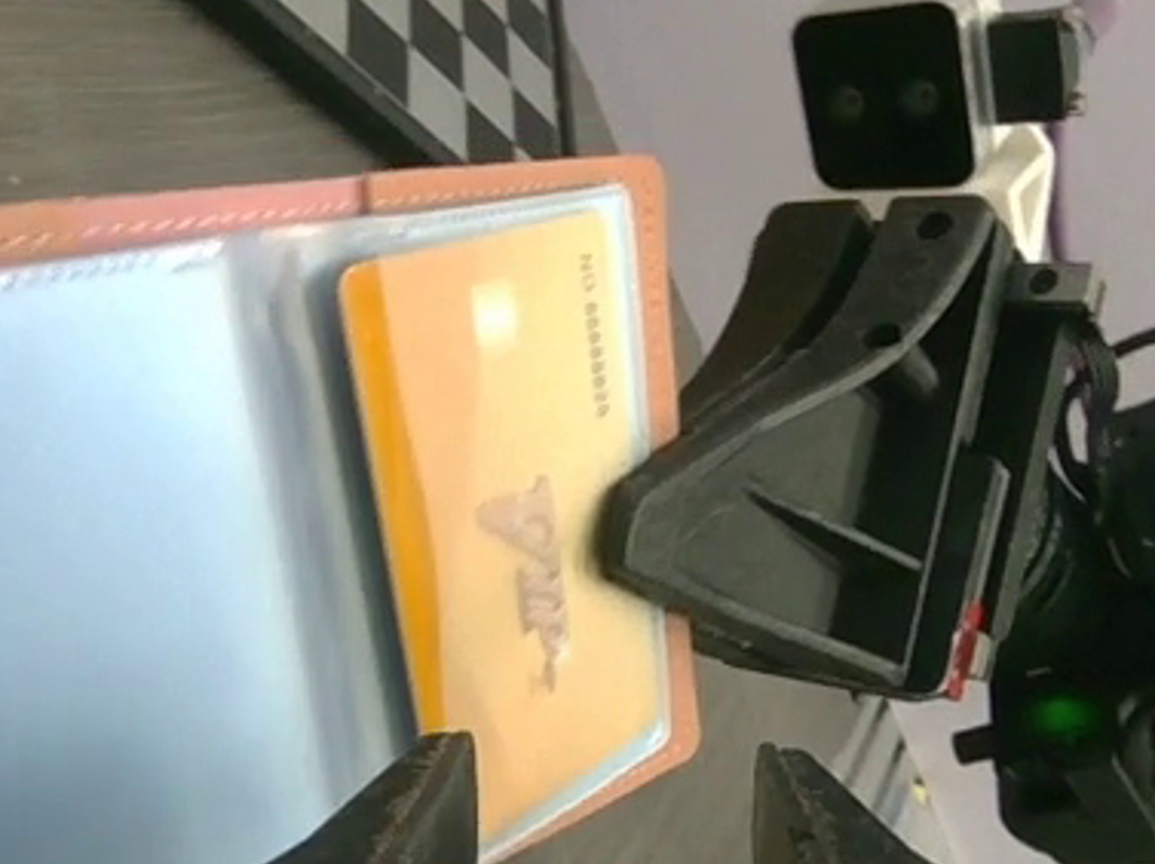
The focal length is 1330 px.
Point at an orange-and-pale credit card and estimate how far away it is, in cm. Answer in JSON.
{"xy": [491, 323], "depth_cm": 18.4}
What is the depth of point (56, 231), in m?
0.139
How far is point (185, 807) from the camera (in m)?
0.154
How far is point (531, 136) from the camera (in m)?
0.602
